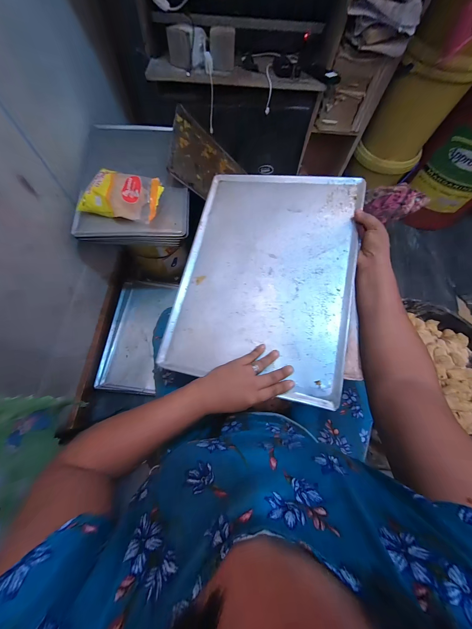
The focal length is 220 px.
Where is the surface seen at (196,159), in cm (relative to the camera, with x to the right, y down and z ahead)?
(-14.0, -54.7, 76.6)

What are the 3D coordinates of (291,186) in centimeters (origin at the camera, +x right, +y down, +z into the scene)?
(11.9, -27.9, 47.1)

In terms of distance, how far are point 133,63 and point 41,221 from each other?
2.230 feet

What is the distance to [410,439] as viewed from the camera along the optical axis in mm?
268

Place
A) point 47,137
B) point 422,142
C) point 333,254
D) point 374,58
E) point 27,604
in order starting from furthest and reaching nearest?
1. point 422,142
2. point 374,58
3. point 47,137
4. point 333,254
5. point 27,604

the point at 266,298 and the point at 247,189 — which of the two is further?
the point at 247,189

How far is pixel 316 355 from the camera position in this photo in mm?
375

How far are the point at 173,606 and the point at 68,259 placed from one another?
2.625ft

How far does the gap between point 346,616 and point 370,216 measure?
0.485 metres

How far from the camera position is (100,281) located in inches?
32.79

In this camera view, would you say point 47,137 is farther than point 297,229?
Yes

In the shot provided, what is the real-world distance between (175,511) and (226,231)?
1.482 ft

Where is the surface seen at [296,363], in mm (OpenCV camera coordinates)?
(106, 86, 380)

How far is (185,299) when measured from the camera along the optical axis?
442mm

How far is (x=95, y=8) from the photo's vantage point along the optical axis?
0.769 m

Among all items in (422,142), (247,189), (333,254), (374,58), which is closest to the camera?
(333,254)

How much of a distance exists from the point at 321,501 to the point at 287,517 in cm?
4.1

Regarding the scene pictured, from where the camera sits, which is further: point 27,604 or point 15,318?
point 15,318

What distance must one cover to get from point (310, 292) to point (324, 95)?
34.80 inches

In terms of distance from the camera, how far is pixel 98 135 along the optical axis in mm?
732

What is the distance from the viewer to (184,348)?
42.0 cm

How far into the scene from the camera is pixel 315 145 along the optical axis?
1.073 meters

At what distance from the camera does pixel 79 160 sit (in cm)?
68.1
